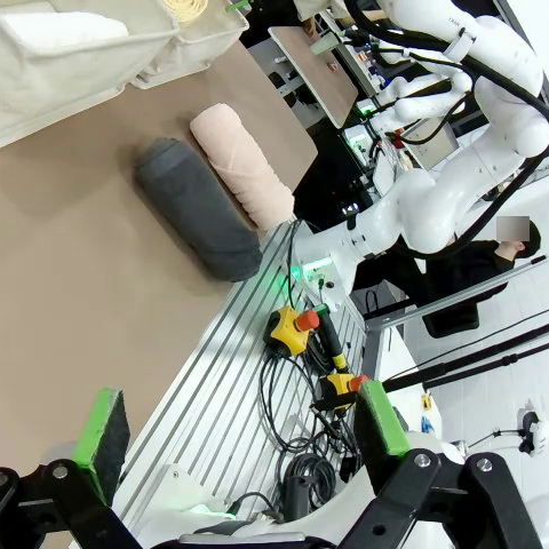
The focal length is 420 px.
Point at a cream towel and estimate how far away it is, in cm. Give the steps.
Location: (243, 166)
Opposite edges: (203, 110), (282, 221)
Apparent size = sqrt((282 - 203)^2 + (221 - 110)^2) = 136 px
Physical size ≈ 21.4 cm
Depth = focal length * physical size / apparent size = 420 * 21.4 / 136 = 66.1 cm
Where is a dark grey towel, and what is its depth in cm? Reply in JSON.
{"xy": [195, 206], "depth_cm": 48.7}
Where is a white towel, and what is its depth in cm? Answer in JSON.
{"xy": [63, 24], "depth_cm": 38.7}
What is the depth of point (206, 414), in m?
0.64
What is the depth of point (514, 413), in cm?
200.0
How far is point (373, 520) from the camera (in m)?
0.08
